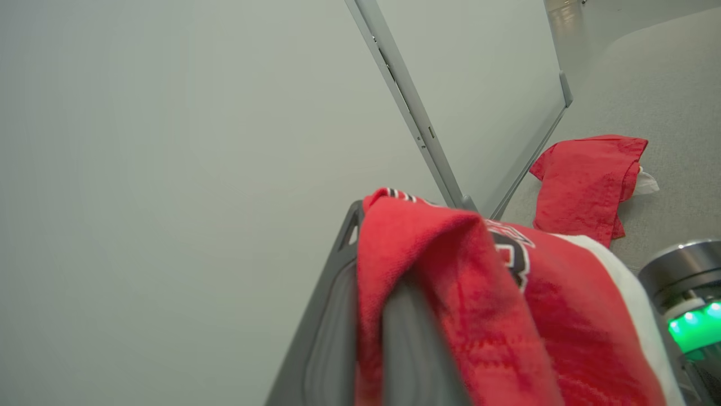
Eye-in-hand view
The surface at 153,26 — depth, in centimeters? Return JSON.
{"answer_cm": 36.9}
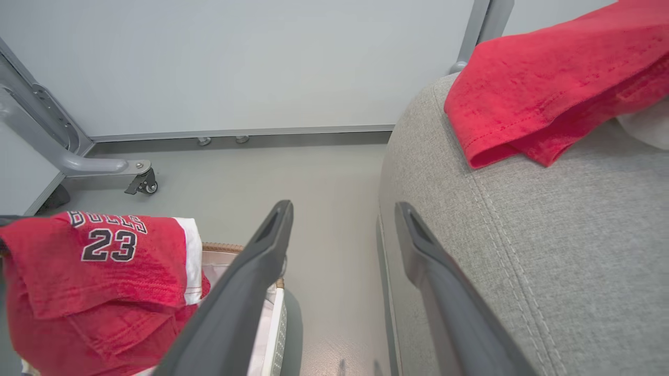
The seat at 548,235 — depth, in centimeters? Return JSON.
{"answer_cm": 15.7}
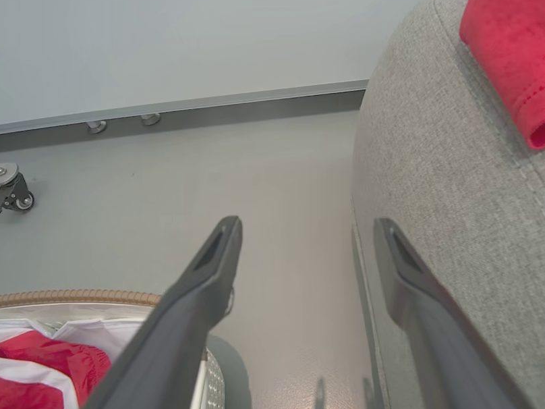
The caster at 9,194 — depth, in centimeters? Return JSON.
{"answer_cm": 55.7}
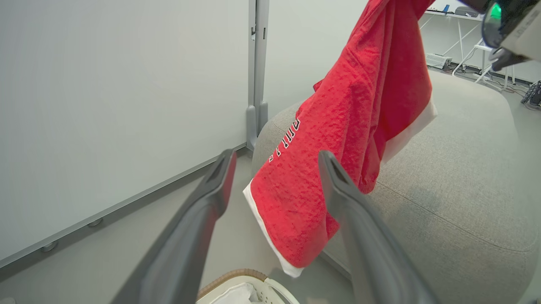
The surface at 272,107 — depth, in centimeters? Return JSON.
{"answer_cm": 88.4}
